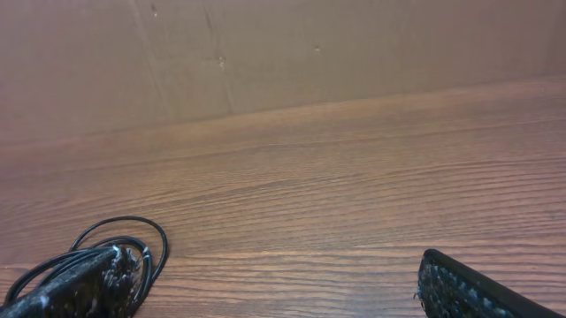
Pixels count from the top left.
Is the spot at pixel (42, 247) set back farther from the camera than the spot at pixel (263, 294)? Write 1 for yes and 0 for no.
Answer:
1
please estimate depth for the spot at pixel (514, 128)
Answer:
40.9 cm
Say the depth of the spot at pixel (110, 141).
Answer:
62.0 cm
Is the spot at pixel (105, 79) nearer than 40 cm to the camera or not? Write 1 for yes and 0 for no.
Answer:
0
